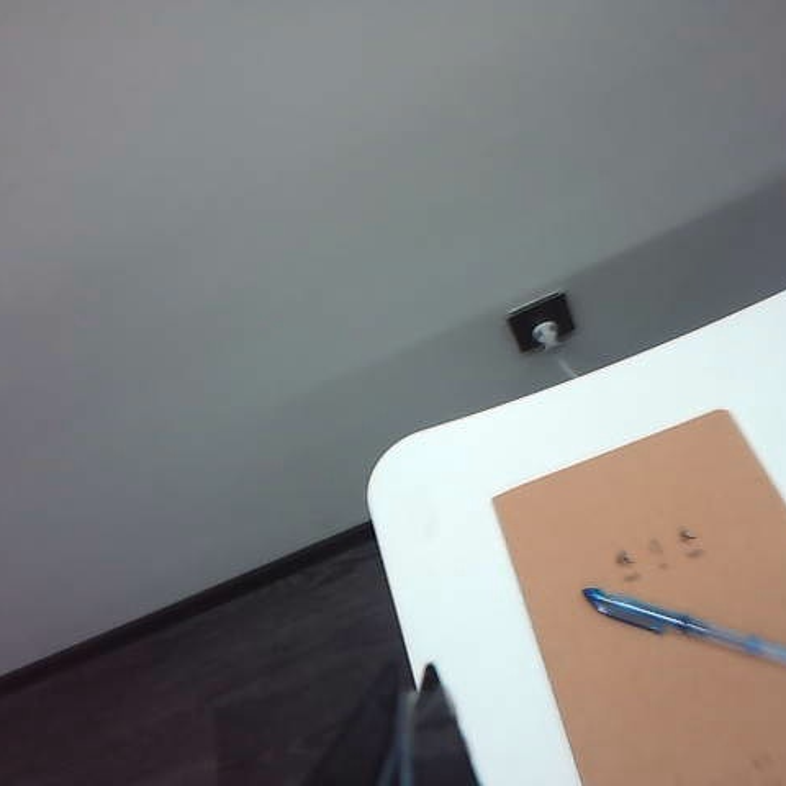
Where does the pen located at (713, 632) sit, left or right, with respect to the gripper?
right

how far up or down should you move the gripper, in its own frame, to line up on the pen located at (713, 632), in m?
0.261 down

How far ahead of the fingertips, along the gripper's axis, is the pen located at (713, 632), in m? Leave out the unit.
0.258

